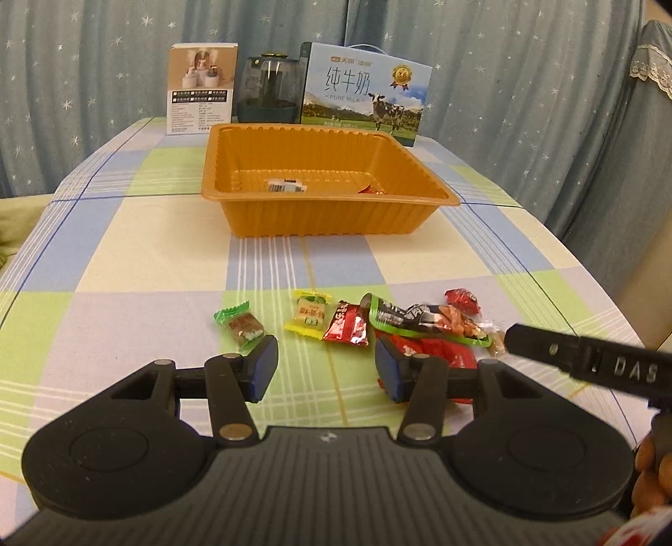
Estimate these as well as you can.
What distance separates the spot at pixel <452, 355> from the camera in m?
0.201 metres.
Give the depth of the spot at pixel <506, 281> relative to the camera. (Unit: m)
0.336 metres.
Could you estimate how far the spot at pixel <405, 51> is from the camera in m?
0.712 metres.
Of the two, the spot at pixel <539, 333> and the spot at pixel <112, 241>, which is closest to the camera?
The spot at pixel <539, 333>.
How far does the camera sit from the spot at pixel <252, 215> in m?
0.289 metres.
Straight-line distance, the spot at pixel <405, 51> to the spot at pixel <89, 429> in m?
0.963 metres.
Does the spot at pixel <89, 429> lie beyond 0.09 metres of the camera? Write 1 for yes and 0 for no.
0
